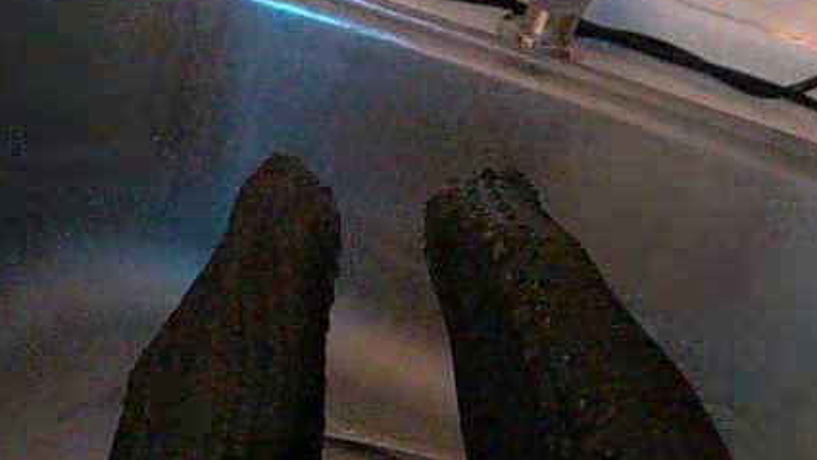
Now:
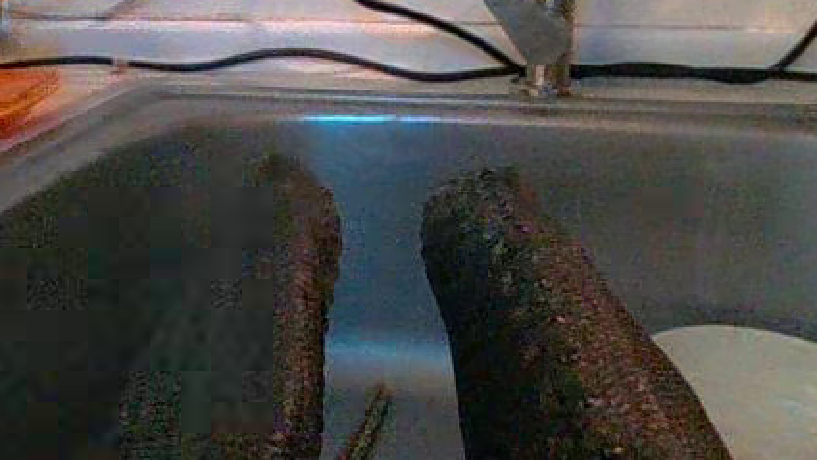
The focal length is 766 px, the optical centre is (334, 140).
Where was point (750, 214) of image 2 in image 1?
[728, 253]
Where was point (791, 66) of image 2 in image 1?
[811, 92]
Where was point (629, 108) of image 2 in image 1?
[636, 95]
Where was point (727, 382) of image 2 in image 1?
hidden
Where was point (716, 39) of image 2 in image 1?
[743, 35]
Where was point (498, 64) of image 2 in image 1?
out of view
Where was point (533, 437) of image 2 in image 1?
on the gripper
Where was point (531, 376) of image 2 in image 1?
on the gripper
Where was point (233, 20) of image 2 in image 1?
out of view
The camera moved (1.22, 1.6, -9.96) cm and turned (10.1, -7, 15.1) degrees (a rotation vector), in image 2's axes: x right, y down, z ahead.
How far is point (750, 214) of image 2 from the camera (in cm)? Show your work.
In image 1: (728, 253)
Lens distortion: small
With the camera's turn undone = (728, 253) rotated by (-10.1, 7, -15.1) degrees = (906, 275)
Parallax in x = 906 - 750 = 156 px
Pixels from centre = 906 - 334 = 572 px
Depth = (focal length · move right - pixels from centre · move ahead) / parallax = (766 · 1.22 - 572 · (-9.96)) / 156 = (934.52 - (-5697.12)) / 156 = 6631.64 / 156 = 42.5 cm
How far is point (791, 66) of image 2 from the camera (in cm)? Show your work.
In image 1: (811, 92)
Lens distortion: small
With the camera's turn undone = (811, 92) rotated by (-10.1, 7, -15.1) degrees = (931, 82)
Parallax in x = 931 - 791 = 140 px
Pixels from centre = 931 - 334 = 597 px
Depth = (focal length · move right - pixels from centre · move ahead) / parallax = (766 · 1.22 - 597 · (-9.96)) / 140 = (934.52 - (-5946.12)) / 140 = 6880.64 / 140 = 49.1 cm
